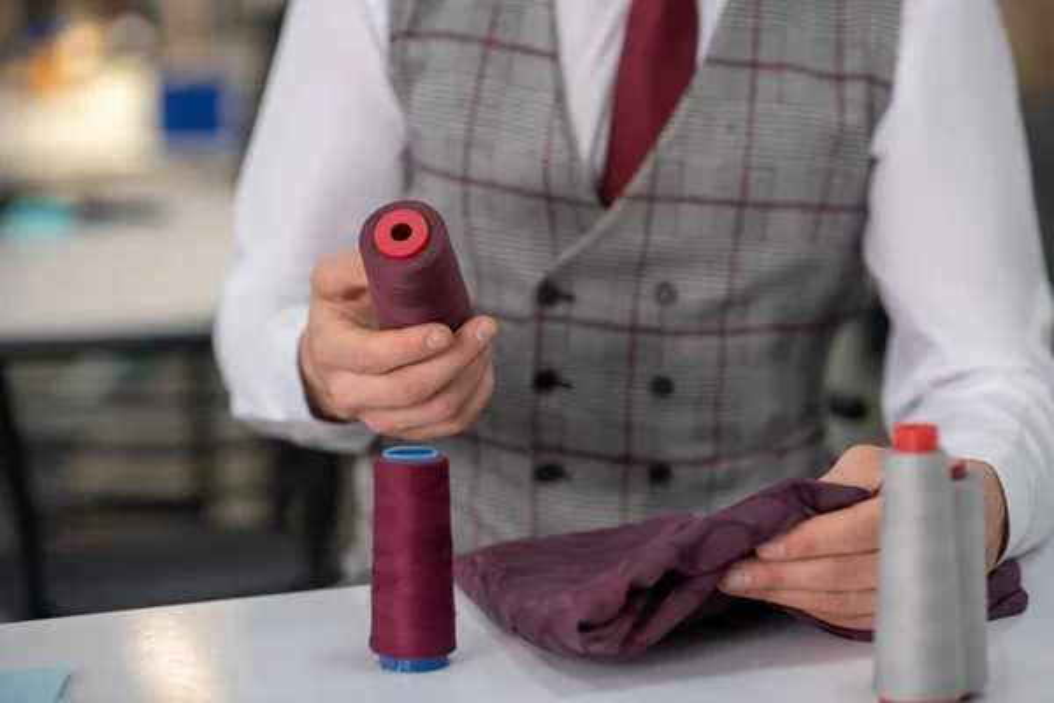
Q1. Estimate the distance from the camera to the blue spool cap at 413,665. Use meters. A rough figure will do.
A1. 1.4

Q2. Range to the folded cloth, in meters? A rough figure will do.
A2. 1.4

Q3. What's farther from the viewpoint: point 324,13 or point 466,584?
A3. point 324,13

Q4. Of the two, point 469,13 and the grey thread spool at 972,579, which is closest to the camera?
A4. grey thread spool at 972,579

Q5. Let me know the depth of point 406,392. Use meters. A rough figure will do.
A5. 1.5

